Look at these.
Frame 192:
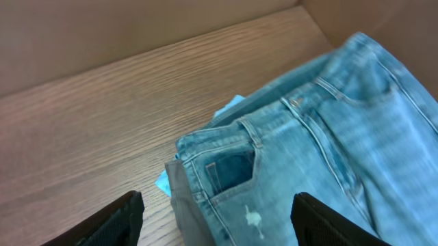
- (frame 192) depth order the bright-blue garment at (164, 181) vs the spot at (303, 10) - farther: The spot at (303, 10)
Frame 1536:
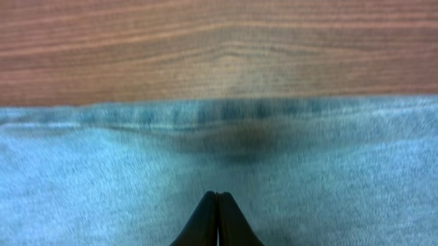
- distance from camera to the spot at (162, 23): 6.0in
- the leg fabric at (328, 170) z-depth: 5.4in
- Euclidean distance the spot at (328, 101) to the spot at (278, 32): 2.2in
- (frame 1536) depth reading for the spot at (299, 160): 5.5in
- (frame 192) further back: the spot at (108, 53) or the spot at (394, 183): The spot at (108, 53)
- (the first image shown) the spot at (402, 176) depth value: 12.3in
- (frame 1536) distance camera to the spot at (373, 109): 5.4in
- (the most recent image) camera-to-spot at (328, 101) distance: 5.5in
